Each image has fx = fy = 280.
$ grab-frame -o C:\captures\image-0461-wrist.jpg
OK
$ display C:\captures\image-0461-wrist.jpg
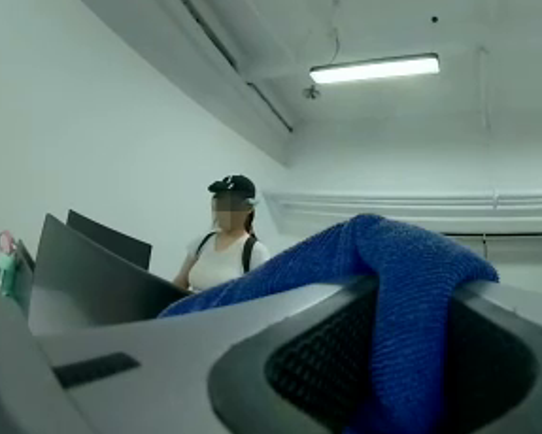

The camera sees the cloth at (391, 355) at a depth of 0.1 m.
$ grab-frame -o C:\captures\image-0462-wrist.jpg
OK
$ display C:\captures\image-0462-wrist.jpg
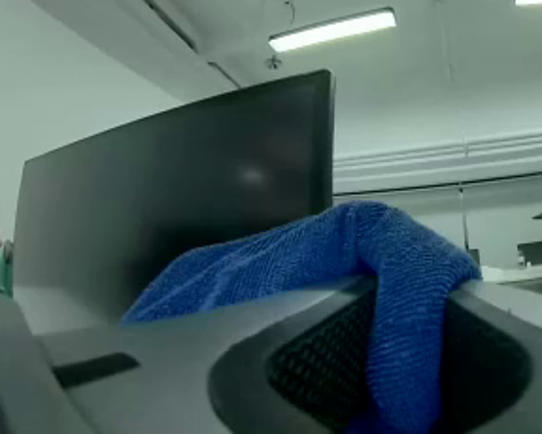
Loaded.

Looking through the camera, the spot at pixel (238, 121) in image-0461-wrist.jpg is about 3.4 m away.
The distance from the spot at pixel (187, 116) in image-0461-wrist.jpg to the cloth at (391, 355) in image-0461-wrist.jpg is 3.0 m.
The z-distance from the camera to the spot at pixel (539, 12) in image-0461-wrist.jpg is 1.2 m.
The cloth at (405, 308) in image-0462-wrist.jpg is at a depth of 0.1 m.
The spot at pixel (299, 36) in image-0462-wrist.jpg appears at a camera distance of 2.1 m.
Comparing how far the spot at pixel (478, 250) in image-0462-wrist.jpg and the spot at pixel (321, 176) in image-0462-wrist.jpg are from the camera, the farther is the spot at pixel (478, 250) in image-0462-wrist.jpg.
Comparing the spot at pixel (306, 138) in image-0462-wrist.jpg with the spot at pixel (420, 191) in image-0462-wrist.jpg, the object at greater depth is the spot at pixel (420, 191) in image-0462-wrist.jpg.
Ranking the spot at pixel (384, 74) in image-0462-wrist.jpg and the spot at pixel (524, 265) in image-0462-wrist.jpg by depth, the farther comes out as the spot at pixel (384, 74) in image-0462-wrist.jpg.
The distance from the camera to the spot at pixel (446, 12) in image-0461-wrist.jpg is 1.7 m.
